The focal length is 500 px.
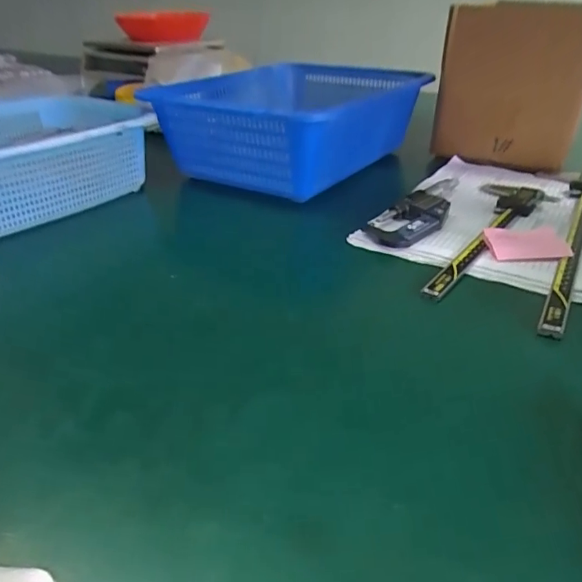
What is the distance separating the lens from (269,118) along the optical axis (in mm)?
481

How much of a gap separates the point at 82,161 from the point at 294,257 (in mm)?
232

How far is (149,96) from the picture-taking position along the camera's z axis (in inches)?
21.28

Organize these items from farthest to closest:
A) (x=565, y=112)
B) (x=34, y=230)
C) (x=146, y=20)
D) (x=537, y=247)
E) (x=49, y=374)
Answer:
(x=146, y=20) > (x=565, y=112) > (x=49, y=374) > (x=34, y=230) > (x=537, y=247)

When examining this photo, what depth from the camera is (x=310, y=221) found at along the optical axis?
1.729ft

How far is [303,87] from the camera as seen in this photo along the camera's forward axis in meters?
0.788

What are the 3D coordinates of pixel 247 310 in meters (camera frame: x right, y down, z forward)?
(-0.050, 0.022, 0.572)

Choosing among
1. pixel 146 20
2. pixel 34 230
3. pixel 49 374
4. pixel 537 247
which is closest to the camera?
pixel 537 247

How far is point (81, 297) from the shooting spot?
549mm

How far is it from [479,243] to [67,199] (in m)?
0.408

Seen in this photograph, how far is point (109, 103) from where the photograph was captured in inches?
23.49

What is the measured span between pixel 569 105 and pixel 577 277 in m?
0.314

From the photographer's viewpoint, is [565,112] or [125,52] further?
[125,52]

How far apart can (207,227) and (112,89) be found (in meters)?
0.407

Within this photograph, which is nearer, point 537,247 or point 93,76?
point 537,247

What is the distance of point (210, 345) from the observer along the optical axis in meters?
0.576

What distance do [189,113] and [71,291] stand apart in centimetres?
22.8

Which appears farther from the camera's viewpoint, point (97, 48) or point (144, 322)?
point (97, 48)

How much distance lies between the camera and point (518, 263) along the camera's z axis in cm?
43.3

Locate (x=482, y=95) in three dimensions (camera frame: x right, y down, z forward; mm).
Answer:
(218, -223, 569)

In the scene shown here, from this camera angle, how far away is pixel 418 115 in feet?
2.850

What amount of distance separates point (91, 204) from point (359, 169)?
33.8 cm

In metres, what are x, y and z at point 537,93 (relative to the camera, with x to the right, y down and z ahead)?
(0.284, -0.228, 0.576)
